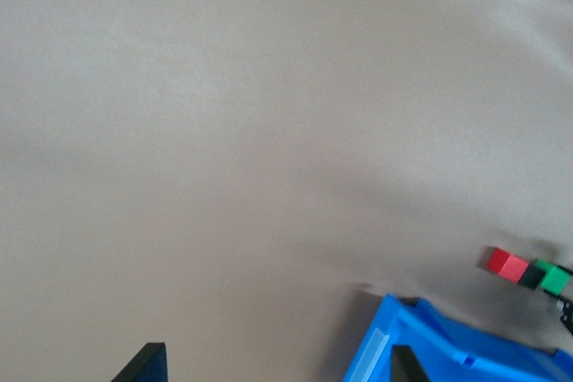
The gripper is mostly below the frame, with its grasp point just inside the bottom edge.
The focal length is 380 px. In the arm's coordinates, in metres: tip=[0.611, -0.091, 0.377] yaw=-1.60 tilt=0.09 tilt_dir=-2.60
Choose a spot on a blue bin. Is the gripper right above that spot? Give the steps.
Blue bin: pixel (482, 357)
Spot straight below the gripper: (282, 225)
Offset right in the image ≈ 0.236 m
Offset up in the image ≈ -0.149 m
Image right, in the arm's axes = (cos(yaw), sin(yaw)) = (cos(-1.60), sin(-1.60)) = (-0.029, -1.000)
Image up, in the arm's axes = (-sin(yaw), cos(yaw)) = (1.000, -0.029)
Move = offset right × image right + offset up × image up = 0.236 × (-0.029, -1.000) + (-0.149) × (1.000, -0.029) = (-0.156, -0.232) m
Goal = tip + move = (0.611, -0.091) + (-0.156, -0.232) = (0.455, -0.323) m
Length of the move = √((-0.156)² + (-0.232)²) = 0.280 m
Lined up (within 0.02 m)? 0.280 ≥ 0.02, so no
